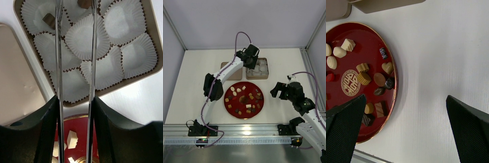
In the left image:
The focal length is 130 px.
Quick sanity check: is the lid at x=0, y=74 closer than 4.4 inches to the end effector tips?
No
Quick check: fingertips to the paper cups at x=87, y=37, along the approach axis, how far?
That'd be 0.135 meters.
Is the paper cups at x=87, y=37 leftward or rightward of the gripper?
Right for the paper cups at x=87, y=37.
